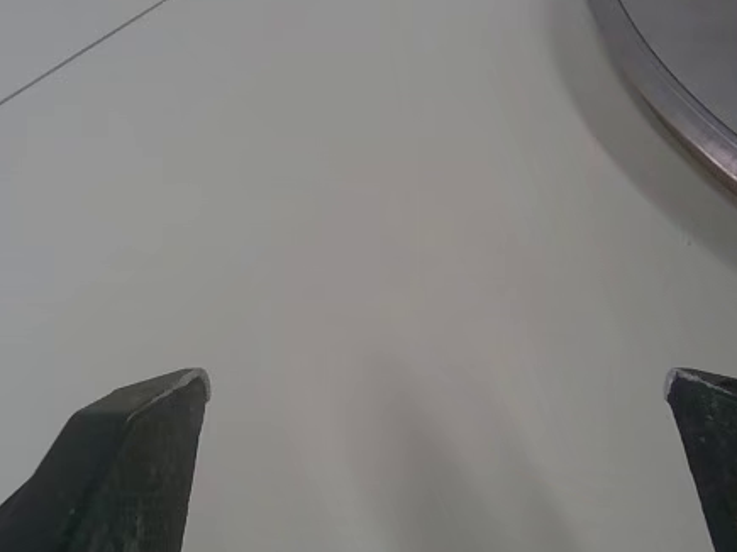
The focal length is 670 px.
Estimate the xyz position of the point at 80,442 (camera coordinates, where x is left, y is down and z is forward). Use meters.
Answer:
(0.030, 0.018, 0.069)

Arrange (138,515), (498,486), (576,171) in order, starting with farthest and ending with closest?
(576,171) → (498,486) → (138,515)

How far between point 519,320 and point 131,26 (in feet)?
0.663

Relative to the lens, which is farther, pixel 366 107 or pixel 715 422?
pixel 366 107

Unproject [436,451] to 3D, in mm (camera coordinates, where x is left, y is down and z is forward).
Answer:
(-16, 42, 157)

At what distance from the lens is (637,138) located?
0.181m

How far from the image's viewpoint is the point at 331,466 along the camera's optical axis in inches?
6.39

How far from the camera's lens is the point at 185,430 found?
0.089 m

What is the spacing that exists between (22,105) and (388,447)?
207 millimetres

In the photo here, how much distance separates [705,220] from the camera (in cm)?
16.5

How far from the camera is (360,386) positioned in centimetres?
17.1

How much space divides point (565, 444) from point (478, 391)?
24 millimetres

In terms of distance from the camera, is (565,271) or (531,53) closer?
(565,271)

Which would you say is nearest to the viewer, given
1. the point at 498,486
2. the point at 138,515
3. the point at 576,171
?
the point at 138,515

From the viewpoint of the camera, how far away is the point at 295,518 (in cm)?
15.7

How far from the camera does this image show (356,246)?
191 mm

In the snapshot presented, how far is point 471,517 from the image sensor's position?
14.8 centimetres

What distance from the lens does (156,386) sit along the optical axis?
0.284ft

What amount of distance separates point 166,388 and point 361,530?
86 mm

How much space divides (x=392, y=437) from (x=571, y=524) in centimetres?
4.6

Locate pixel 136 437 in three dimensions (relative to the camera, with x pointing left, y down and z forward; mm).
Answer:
(25, 18, 72)

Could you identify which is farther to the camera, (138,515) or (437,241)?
(437,241)

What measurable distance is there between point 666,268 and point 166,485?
131 millimetres
